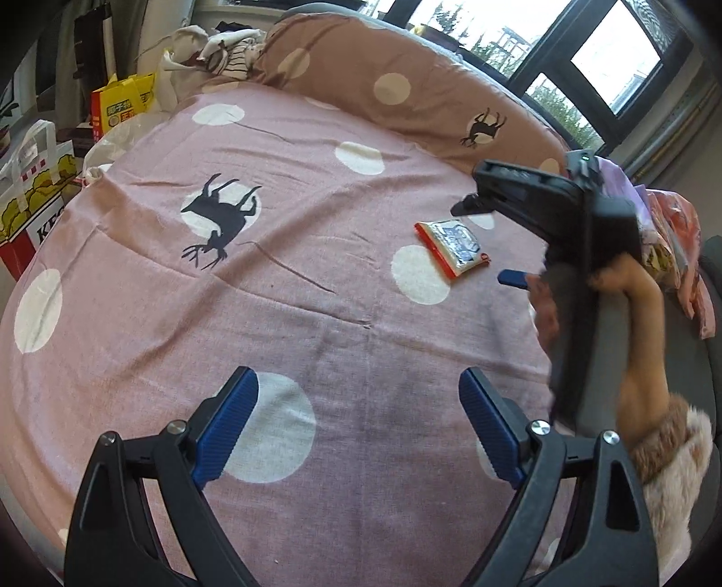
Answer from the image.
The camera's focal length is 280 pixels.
which is deeper the point at (343, 277) or the packet at (453, 246)
Answer in a sentence.
That's the packet at (453, 246).
which is deeper the point at (136, 305) or the point at (537, 250)
Answer in a sentence.
That's the point at (537, 250).
which is deeper the point at (219, 345) or the point at (427, 244)
Answer in a sentence.
That's the point at (427, 244).
